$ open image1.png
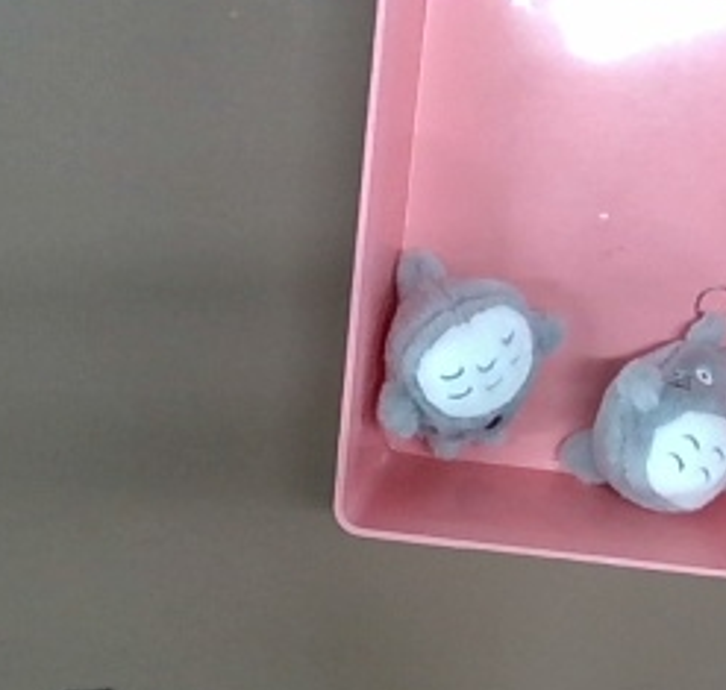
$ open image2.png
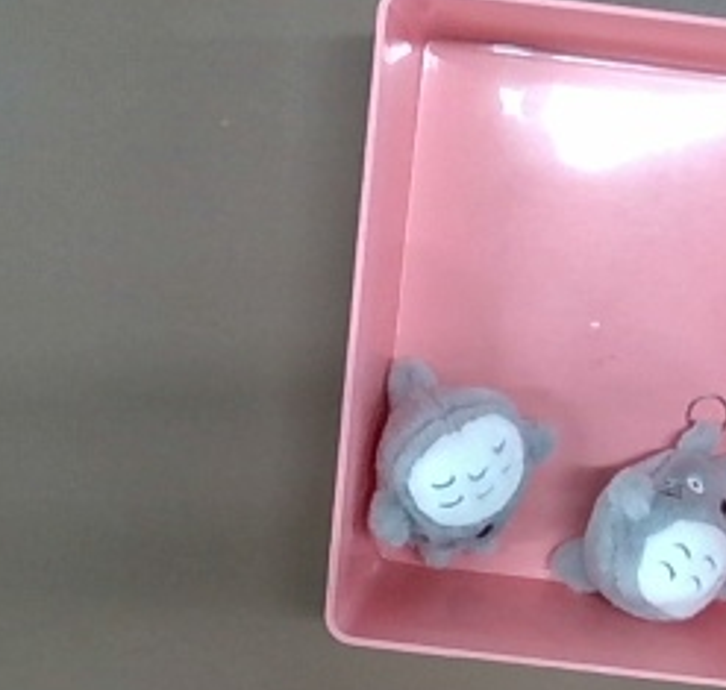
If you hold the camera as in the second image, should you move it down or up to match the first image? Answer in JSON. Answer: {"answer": "down"}
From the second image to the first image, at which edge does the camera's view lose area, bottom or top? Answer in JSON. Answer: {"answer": "top"}
